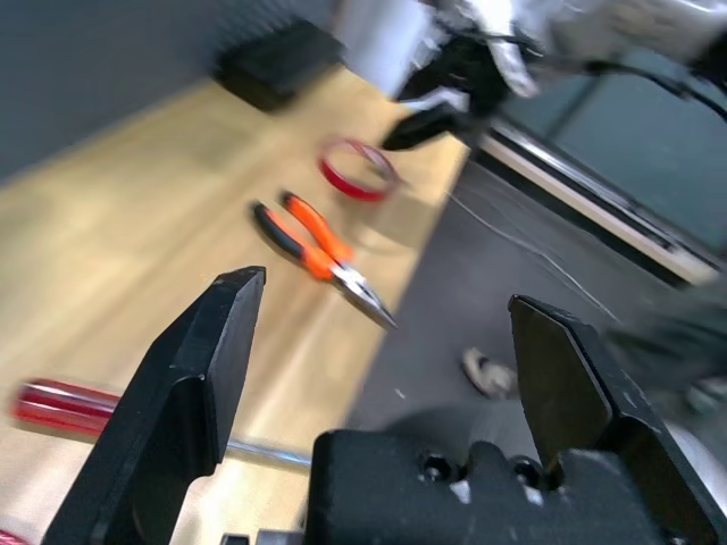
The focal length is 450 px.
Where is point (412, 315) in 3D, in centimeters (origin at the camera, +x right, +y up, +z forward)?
(15.1, -11.0, 124.9)

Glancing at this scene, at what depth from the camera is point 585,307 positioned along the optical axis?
1.603m

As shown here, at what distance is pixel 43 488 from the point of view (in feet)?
0.767

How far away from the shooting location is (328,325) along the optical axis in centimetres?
36.7

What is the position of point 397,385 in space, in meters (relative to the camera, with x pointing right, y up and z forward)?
(0.093, -0.266, 1.087)

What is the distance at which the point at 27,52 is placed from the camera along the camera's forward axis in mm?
277

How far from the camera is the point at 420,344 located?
119.3 centimetres

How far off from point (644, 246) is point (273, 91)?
6.428ft

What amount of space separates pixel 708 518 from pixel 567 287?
171.8 centimetres

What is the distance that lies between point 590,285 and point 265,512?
172.1 centimetres

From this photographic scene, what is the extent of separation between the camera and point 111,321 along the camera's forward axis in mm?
303

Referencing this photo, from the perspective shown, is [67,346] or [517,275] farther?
[517,275]

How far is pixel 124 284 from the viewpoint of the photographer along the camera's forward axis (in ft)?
1.064

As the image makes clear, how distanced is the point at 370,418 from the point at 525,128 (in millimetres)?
1553

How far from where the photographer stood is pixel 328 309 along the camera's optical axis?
0.378m

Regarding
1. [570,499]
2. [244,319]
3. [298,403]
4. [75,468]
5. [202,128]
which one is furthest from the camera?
[202,128]

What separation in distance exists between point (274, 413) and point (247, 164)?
26.5cm

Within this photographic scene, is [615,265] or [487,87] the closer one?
[487,87]

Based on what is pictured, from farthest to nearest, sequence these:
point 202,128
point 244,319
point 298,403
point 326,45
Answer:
point 326,45 → point 202,128 → point 298,403 → point 244,319

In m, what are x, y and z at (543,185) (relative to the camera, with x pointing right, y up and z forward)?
(0.799, 0.389, 1.924)

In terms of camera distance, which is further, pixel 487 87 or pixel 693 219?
pixel 693 219

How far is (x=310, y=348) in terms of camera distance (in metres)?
0.346

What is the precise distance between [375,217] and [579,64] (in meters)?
0.232
